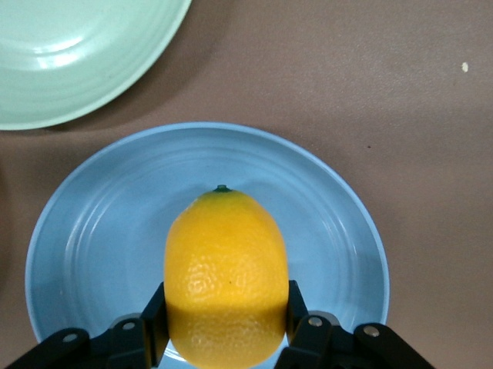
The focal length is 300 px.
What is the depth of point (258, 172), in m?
0.169
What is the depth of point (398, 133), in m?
0.168
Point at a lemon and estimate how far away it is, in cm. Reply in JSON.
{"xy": [226, 280], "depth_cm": 12.0}
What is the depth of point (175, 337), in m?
0.126
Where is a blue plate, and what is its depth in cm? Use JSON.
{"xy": [96, 253], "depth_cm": 17.5}
